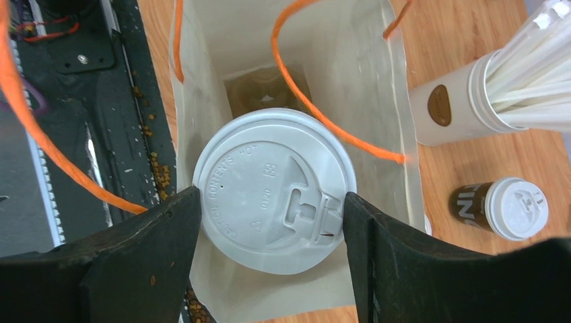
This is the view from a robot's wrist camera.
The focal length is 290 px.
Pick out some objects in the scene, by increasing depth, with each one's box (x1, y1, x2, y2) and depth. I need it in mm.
- white paper cup: [409, 52, 527, 145], 377 mm
- white paper cup: [450, 177, 549, 241], 396 mm
- small brown cup: [450, 182, 494, 232], 443 mm

